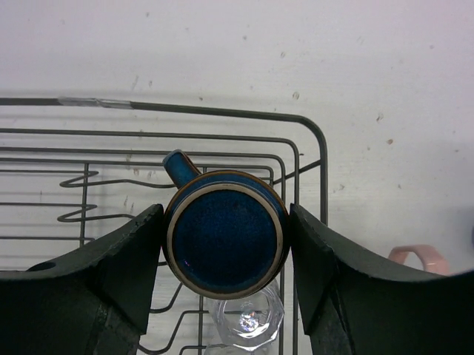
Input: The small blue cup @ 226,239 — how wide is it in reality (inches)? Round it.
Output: Approximately 2 inches
